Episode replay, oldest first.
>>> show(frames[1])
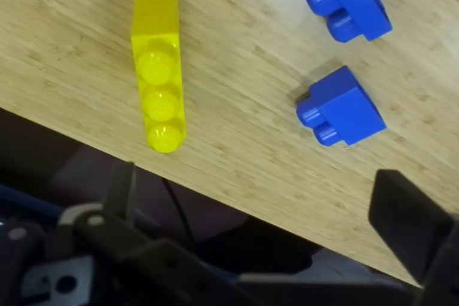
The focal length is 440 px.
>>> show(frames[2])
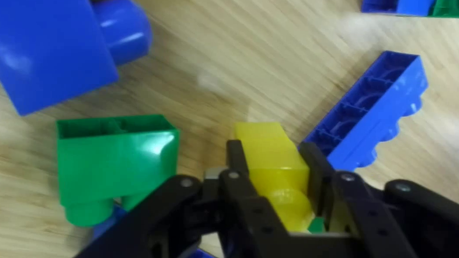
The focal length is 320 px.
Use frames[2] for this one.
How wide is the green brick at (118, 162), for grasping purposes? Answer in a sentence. The green brick at (118, 162) is approximately 6.0 centimeters in width.
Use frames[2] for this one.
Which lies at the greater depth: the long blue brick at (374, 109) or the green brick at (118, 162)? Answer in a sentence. Looking at the long blue brick at (374, 109) and the green brick at (118, 162), the one further back is the long blue brick.
